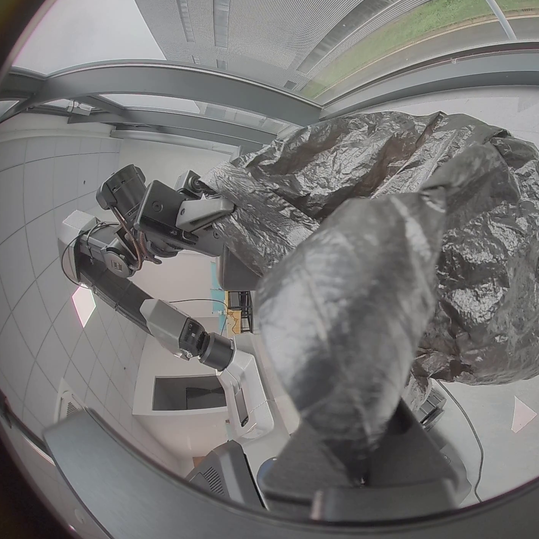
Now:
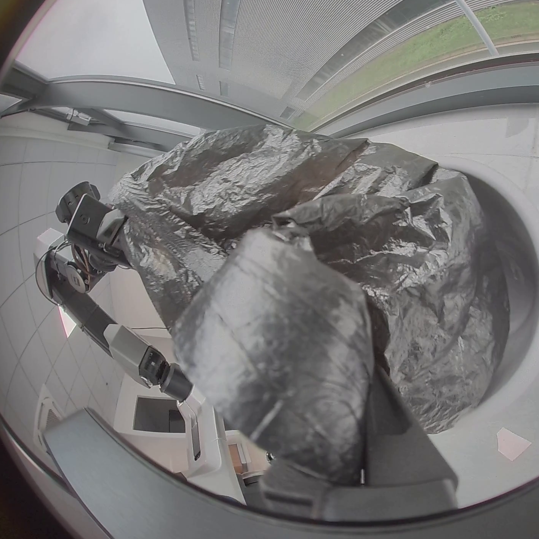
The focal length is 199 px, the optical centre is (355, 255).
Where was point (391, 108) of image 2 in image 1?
[415, 81]
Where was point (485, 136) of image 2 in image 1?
[509, 113]
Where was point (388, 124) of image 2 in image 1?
[411, 96]
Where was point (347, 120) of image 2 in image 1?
[367, 92]
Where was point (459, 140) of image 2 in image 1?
[485, 115]
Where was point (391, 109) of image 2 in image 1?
[415, 82]
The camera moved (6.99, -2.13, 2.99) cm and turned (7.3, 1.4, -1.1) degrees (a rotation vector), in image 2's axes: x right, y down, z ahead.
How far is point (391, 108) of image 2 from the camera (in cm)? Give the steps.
In image 1: (415, 81)
Lens distortion: too large to triangulate
Estimated depth ≈ 48.7 cm
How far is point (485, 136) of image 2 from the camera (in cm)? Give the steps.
In image 1: (509, 113)
Lens distortion: too large to triangulate
Estimated depth ≈ 31.0 cm
